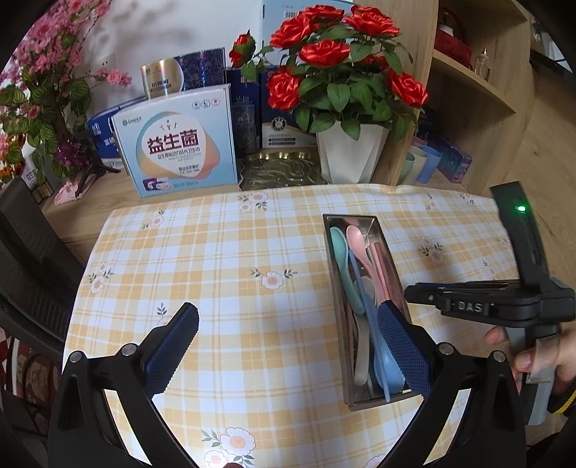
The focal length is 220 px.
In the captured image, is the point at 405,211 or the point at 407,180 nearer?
the point at 405,211

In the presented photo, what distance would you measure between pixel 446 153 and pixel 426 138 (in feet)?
0.364

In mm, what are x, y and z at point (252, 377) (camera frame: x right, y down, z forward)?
(-40, 162, 221)

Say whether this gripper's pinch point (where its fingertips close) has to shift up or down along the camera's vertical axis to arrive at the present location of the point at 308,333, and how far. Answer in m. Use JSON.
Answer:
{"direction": "down", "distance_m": 0.084}

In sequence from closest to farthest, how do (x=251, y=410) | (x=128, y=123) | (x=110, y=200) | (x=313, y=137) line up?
(x=251, y=410) → (x=128, y=123) → (x=110, y=200) → (x=313, y=137)

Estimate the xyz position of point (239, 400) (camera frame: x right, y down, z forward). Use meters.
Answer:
(-0.053, 0.184, 0.201)

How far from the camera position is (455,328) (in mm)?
255

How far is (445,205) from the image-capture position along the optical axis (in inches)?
18.32

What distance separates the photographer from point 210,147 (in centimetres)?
43.0

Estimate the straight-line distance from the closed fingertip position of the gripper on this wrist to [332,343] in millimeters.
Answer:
166

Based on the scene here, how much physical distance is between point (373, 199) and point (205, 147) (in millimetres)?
375

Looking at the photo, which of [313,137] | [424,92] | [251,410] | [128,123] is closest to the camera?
[251,410]

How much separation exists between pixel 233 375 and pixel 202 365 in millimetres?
40

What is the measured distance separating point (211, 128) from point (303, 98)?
0.666ft

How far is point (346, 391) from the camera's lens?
18.6 centimetres

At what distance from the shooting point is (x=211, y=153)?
44.2 cm

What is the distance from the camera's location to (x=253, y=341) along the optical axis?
9.94 inches

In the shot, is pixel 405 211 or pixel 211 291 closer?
pixel 211 291

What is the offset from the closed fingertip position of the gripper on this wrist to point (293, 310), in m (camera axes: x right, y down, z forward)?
(0.010, 0.060, 0.153)

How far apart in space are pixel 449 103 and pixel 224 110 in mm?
808

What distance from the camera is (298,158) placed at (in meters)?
0.602

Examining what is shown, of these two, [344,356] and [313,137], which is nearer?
[344,356]

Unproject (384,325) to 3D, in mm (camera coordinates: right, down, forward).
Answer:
(49, 44, 98)

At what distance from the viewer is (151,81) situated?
14.10 inches

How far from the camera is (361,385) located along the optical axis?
21.2 cm

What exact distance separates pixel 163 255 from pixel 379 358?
0.358 m

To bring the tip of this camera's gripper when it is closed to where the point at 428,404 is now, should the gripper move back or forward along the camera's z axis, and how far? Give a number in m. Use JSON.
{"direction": "back", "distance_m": 0.091}
